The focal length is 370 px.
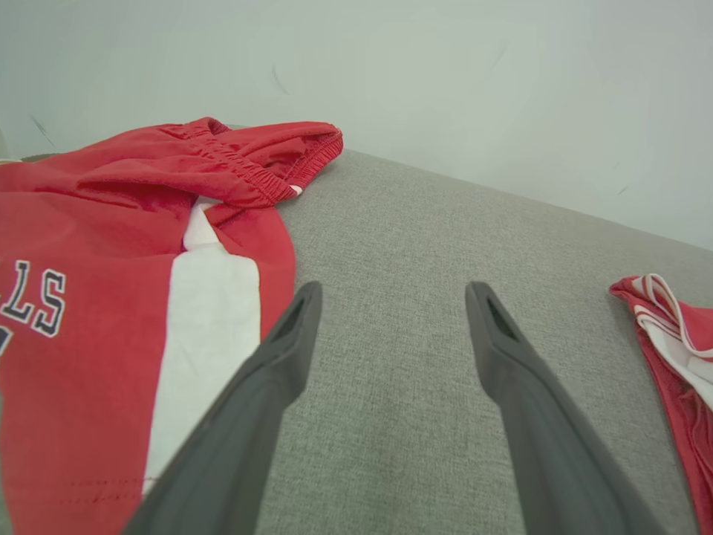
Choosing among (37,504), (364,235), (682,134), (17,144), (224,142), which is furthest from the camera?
(17,144)

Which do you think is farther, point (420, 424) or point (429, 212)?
point (429, 212)

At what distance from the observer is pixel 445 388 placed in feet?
0.539

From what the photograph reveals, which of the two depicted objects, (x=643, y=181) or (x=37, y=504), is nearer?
(x=37, y=504)

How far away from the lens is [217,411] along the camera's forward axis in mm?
70

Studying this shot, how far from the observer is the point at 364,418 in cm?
15.1

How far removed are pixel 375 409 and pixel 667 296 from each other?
0.600 ft

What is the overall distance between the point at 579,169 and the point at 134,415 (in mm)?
598

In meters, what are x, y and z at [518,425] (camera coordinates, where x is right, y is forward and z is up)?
(0.032, 0.070, -0.032)

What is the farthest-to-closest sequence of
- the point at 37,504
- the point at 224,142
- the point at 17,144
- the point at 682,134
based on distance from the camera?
the point at 17,144 → the point at 682,134 → the point at 224,142 → the point at 37,504

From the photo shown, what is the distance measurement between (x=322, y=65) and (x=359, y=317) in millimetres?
447

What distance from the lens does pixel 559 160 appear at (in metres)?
0.511

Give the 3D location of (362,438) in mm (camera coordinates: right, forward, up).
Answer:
(3, 146, -68)

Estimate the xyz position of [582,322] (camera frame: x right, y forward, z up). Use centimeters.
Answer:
(13.8, 21.0, -3.4)

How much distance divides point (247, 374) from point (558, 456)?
61 mm

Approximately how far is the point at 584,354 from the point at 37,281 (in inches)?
10.08

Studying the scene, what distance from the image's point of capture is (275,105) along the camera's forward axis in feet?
1.798

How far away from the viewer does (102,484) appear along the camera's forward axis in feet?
0.380

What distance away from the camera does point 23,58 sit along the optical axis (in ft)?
1.887

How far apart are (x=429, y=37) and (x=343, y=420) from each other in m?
0.494

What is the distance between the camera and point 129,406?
0.132 meters

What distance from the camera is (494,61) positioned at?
1.513 feet

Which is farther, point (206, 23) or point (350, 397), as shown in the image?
point (206, 23)
